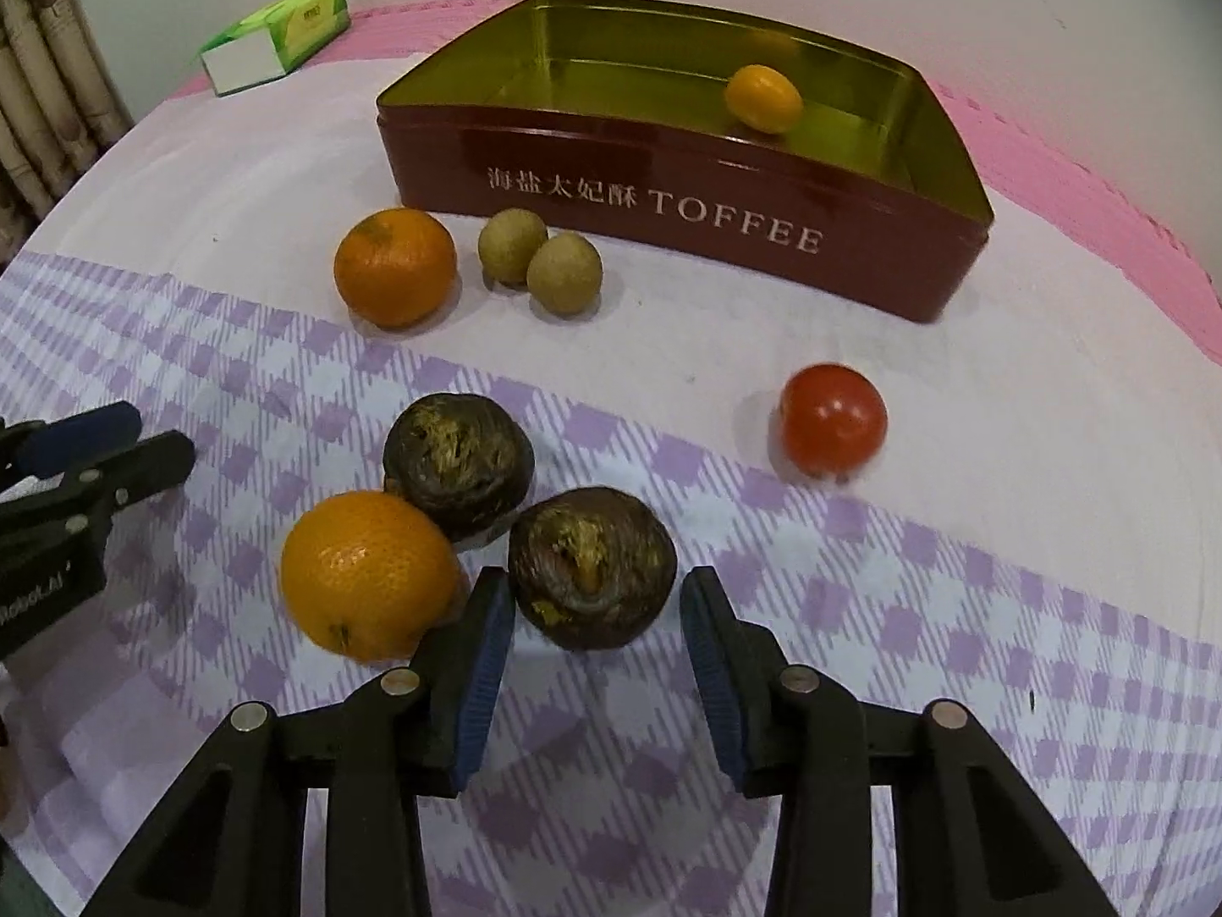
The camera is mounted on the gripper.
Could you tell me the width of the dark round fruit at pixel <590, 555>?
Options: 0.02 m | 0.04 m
0.04 m
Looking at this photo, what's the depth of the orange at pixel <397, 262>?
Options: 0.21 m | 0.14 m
0.14 m
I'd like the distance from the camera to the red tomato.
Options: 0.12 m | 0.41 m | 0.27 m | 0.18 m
0.12 m
